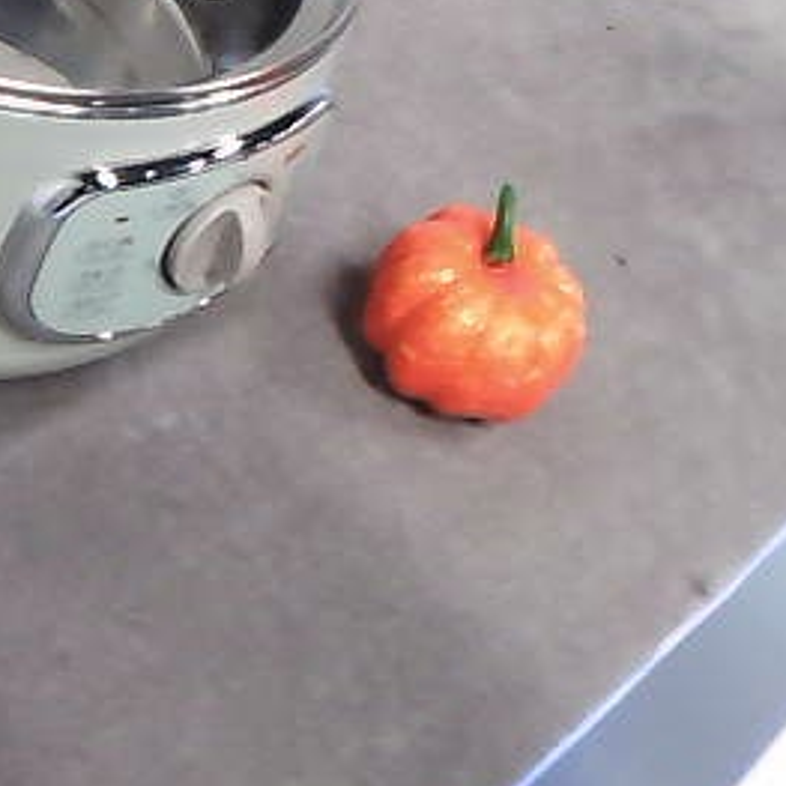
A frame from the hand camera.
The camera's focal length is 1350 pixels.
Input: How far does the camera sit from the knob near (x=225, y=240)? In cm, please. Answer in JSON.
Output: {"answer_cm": 39.7}
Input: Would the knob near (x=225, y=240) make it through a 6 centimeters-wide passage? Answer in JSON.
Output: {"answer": true}
